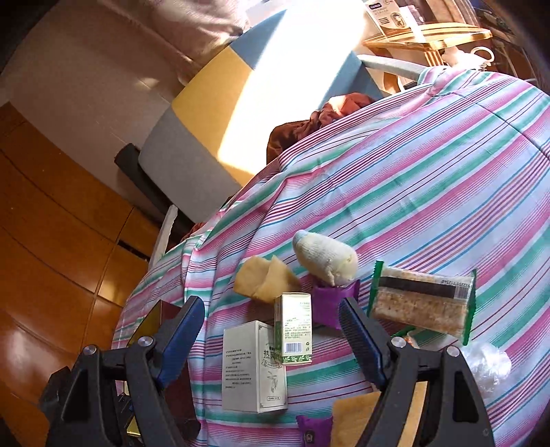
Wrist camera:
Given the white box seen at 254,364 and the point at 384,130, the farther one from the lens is the point at 384,130.
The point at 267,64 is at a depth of 60.0 cm.
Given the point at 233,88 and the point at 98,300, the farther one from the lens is the point at 98,300.
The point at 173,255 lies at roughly 57.8 cm from the camera.
